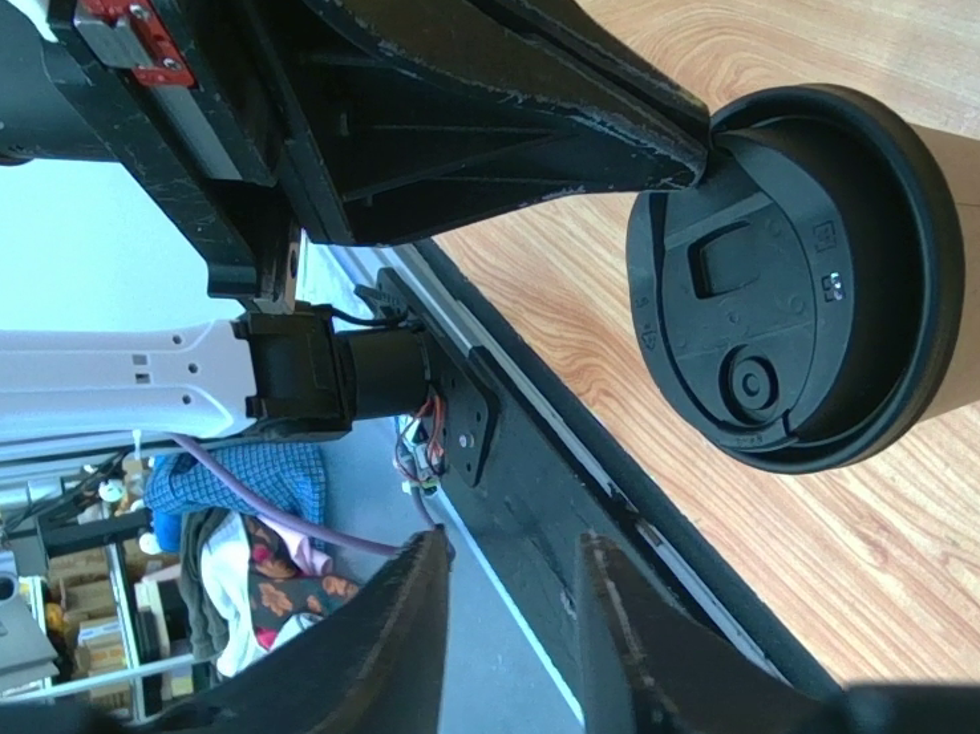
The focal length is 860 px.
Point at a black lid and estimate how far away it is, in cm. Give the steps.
Pixel: (797, 271)
Edges: (774, 91), (819, 469)
Apparent size = √((819 − 774)² + (469 − 91)²) = 381 px
Real size ≈ 8.5 cm
Depth = focal length × real size ÷ apparent size = 860 × 8.5 ÷ 381 = 19.2 cm
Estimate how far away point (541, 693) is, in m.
0.534
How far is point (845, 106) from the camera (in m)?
0.175
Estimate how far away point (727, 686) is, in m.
0.078
